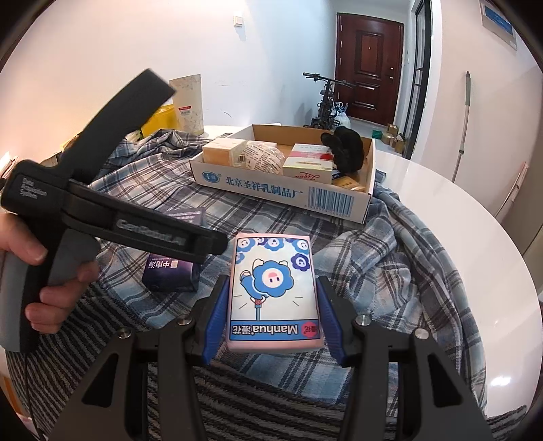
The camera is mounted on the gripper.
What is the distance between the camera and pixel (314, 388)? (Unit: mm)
108 millimeters

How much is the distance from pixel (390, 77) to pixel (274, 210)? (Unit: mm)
4062 millimeters

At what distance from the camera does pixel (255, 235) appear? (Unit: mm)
131 millimeters

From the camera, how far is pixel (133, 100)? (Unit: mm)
79 millimeters

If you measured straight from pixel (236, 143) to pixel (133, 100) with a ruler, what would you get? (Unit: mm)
208 millimeters

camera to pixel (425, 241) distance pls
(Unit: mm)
166 millimeters

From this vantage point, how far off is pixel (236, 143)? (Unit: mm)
279 millimeters

